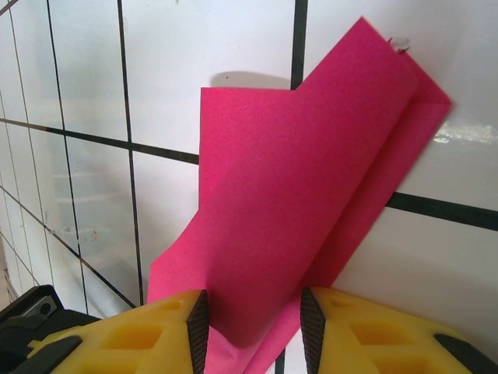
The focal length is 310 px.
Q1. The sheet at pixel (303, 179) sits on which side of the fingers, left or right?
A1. right

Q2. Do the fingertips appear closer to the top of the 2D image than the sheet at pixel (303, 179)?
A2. no

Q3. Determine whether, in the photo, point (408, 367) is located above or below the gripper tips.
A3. below

